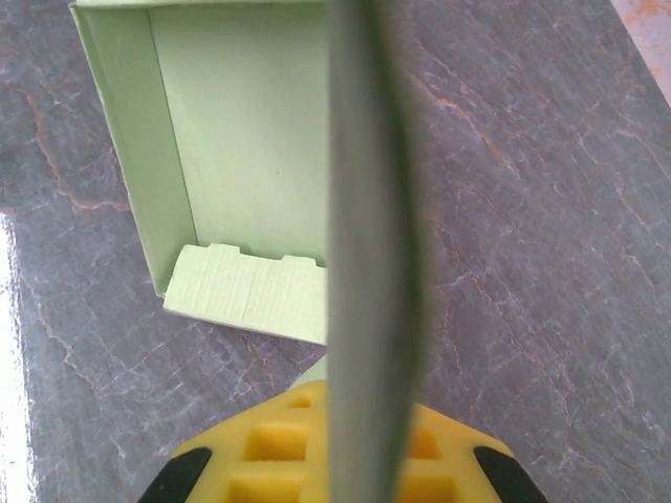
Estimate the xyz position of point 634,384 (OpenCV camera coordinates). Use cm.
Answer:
(23.7, 10.9, 32.6)

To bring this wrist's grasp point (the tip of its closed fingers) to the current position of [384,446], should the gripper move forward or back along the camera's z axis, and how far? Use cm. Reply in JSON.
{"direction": "back", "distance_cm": 2.3}

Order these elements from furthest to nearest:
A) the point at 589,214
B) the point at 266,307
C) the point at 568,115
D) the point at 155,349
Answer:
the point at 568,115 → the point at 589,214 → the point at 155,349 → the point at 266,307

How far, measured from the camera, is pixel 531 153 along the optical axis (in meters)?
0.372

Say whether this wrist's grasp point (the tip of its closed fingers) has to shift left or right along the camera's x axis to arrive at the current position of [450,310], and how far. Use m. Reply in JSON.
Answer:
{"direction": "right", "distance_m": 0.082}

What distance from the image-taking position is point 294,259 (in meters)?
0.221

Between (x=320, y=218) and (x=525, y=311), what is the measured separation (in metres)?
0.199

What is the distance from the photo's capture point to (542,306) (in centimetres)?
32.6

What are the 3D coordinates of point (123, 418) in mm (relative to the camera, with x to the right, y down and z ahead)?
(-124, 98, 232)

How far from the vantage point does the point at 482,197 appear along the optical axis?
0.344 meters

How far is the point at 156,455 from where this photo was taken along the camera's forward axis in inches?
9.09

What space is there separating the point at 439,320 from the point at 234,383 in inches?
5.90

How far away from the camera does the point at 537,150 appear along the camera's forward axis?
1.233 feet

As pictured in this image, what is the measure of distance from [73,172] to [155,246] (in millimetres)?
104

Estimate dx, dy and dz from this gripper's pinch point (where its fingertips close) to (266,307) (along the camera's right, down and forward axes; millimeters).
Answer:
(-38, -4, 121)

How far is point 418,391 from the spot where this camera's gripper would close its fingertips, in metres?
0.204

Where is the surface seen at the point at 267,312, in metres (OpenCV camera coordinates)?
(-0.037, 0.034, 0.213)

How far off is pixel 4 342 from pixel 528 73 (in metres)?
0.473

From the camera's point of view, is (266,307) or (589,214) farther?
(589,214)

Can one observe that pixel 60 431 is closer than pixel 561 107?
Yes

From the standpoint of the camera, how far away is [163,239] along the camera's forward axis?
219 millimetres

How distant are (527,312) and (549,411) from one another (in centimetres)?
7.3

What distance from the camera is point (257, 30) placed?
6.75 inches

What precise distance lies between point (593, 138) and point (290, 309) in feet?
1.185

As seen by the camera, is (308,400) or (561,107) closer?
(308,400)

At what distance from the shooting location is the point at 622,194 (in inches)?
15.21

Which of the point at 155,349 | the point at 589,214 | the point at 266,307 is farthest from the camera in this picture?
the point at 589,214
